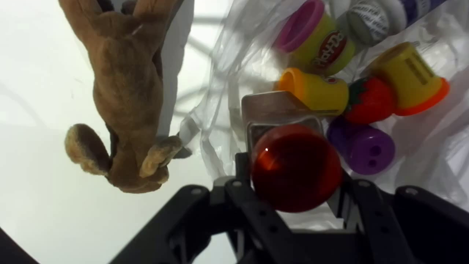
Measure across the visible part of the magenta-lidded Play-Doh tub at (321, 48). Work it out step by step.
Actual size ≈ 6.7 cm
Edge pixels: (291, 16), (343, 68)
Size in pixels = √((343 − 291)² + (68 − 16)²) = 74 px
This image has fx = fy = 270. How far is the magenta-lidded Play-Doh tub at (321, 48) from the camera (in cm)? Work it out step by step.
Distance = focal length × actual size / size in pixels = 270 × 6.7 / 74 = 24.4 cm
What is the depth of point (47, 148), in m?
0.302
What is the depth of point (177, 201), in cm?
11.0
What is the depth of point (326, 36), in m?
0.223
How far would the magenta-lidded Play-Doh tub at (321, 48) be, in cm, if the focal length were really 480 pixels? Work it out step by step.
Distance = focal length × actual size / size in pixels = 480 × 6.7 / 74 = 43.5 cm
